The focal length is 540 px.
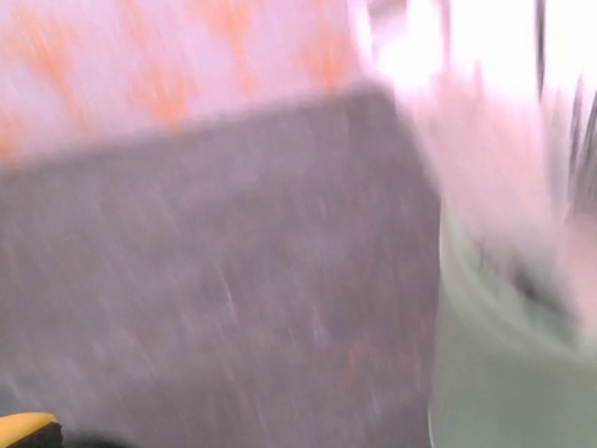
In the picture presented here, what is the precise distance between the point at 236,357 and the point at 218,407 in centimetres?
3.1

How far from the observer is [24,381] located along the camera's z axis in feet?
1.063

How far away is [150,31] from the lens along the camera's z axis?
16.67 inches

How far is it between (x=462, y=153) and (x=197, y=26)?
0.345 meters

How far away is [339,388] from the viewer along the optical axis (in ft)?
0.951

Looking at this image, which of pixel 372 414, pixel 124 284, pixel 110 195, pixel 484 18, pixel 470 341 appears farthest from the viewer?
pixel 110 195

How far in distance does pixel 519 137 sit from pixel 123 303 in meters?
0.293

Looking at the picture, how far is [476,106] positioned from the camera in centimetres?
12.8

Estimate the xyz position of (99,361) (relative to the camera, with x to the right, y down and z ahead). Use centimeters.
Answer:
(-11.8, 8.2, 32.5)

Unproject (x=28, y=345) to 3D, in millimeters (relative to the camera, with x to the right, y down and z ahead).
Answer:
(-168, 76, 342)

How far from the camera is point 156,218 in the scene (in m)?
0.406

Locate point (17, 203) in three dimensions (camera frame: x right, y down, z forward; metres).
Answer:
(-0.225, -0.016, 0.444)

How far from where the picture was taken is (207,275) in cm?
36.0

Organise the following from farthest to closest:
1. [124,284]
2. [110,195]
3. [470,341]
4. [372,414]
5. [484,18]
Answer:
[110,195] > [124,284] > [372,414] > [470,341] > [484,18]

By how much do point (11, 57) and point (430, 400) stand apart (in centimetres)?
38.6

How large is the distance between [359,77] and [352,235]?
183mm

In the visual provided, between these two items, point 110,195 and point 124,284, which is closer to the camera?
point 124,284

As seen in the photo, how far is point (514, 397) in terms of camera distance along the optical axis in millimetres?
154

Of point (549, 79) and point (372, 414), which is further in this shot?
point (372, 414)

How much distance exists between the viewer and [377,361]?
11.69 inches

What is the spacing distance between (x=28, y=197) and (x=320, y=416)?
308 millimetres

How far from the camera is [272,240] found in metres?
0.373

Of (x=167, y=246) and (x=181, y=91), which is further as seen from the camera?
(x=181, y=91)
